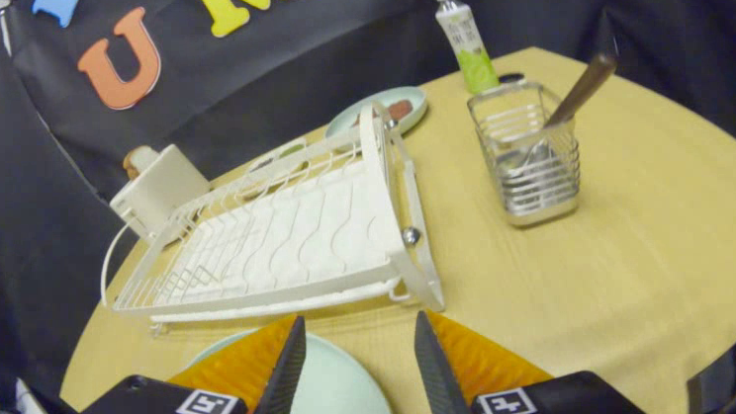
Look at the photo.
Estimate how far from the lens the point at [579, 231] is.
It's 21.8 cm away.

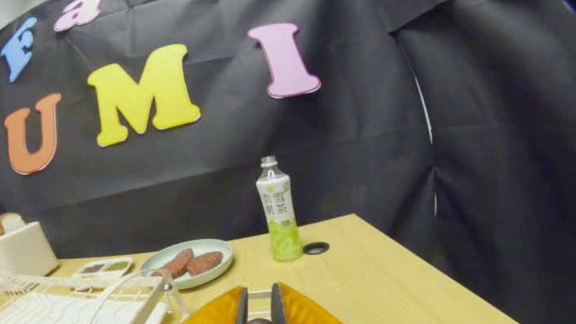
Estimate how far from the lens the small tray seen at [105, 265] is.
It's 48.2 cm away.

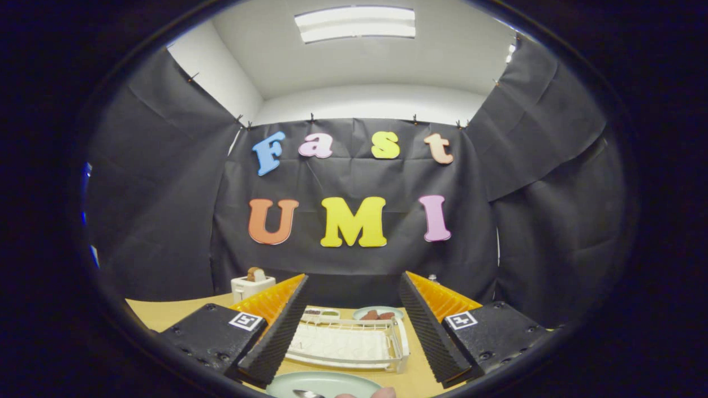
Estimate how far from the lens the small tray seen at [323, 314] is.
It's 62.4 cm away.

